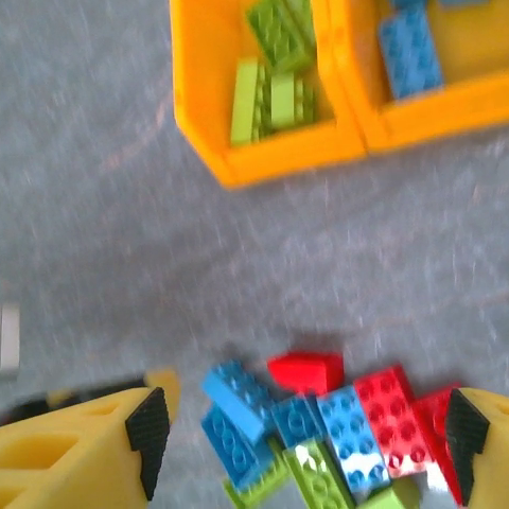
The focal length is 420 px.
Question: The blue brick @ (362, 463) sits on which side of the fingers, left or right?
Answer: Right.

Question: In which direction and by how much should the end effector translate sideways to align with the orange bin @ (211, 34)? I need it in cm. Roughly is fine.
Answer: 7 cm to the left.

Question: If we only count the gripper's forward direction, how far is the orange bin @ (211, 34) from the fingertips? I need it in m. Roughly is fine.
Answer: Around 0.29 m.

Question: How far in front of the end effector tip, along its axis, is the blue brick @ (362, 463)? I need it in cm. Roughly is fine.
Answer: Around 12 cm.

